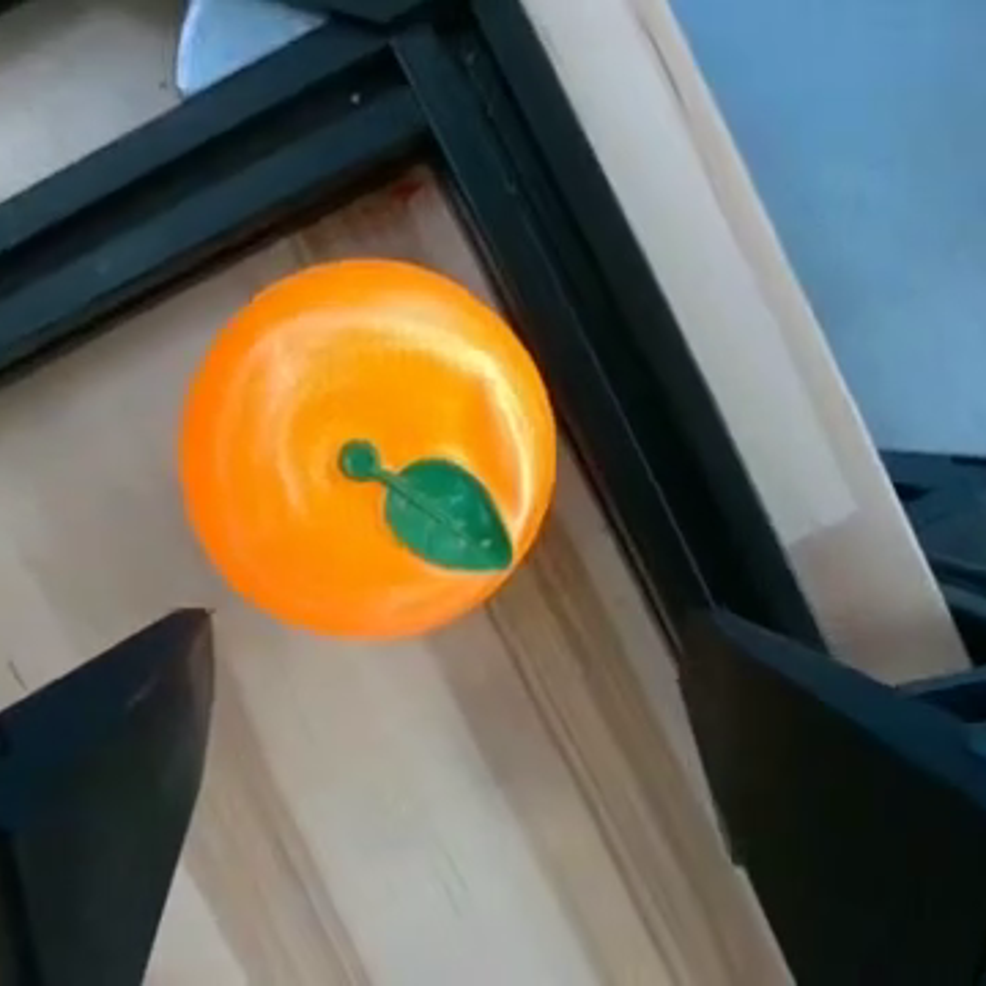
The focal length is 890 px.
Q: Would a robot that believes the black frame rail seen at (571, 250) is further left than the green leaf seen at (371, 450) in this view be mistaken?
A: yes
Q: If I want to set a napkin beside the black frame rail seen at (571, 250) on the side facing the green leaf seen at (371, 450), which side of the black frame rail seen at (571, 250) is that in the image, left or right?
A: left
